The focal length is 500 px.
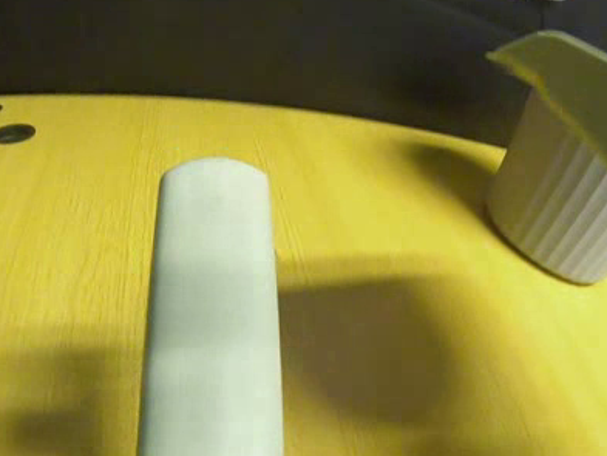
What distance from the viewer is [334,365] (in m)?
0.321

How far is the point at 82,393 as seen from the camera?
0.815 feet

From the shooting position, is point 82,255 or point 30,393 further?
point 82,255

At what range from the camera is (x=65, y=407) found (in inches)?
9.33

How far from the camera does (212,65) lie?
622mm

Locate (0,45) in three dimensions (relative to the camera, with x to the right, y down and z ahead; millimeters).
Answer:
(-369, -295, 521)

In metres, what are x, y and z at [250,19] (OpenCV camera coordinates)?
(-0.051, -0.303, 0.577)

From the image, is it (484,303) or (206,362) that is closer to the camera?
(206,362)

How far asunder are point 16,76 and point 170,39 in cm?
21.7

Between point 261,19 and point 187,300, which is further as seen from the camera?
point 261,19

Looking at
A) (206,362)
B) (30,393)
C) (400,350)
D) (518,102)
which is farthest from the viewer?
(518,102)

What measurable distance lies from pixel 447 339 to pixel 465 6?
1.679 feet

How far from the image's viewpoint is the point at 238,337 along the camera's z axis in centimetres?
11.4

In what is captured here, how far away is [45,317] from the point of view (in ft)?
0.952

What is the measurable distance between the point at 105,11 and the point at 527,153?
51.7 cm

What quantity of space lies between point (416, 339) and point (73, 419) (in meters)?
0.254

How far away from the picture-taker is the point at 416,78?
0.679 metres

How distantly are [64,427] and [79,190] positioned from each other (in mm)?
273

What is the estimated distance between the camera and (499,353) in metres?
0.377

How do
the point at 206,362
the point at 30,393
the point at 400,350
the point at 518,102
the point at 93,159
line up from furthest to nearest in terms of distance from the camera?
the point at 518,102 → the point at 93,159 → the point at 400,350 → the point at 30,393 → the point at 206,362

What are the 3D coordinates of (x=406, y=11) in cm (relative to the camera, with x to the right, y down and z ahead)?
(15.0, -33.0, 59.6)

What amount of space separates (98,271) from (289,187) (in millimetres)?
235

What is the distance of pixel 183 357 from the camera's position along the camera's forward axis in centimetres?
10.7
